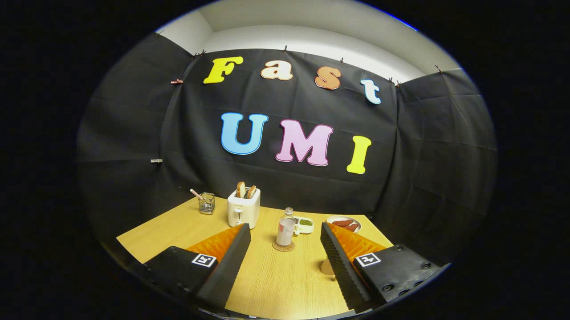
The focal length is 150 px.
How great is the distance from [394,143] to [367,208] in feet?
2.211

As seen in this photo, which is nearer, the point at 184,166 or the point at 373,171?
the point at 184,166

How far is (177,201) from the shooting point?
2.828 ft

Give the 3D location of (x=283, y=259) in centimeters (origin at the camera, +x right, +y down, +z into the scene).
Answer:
(-1.7, 37.5, 40.7)

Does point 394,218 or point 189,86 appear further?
point 394,218

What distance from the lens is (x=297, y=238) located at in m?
0.563

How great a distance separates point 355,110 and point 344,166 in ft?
1.624

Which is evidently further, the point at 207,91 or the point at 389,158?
the point at 389,158

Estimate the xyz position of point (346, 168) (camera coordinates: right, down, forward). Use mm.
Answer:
(409, 22, 968)

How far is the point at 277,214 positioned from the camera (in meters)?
0.776

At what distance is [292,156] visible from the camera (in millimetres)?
918

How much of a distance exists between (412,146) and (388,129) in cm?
27.2

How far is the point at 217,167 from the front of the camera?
873 mm

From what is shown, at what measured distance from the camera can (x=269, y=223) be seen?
0.662 meters

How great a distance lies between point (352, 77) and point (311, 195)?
112.6 centimetres

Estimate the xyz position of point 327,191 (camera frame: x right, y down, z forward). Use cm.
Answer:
(27.1, 20.2, 97.2)

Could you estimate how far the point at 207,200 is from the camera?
0.629 metres

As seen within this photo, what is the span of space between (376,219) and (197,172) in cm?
150.0

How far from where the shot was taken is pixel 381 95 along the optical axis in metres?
0.933

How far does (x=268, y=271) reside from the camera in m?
0.330

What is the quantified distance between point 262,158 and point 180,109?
0.790 metres
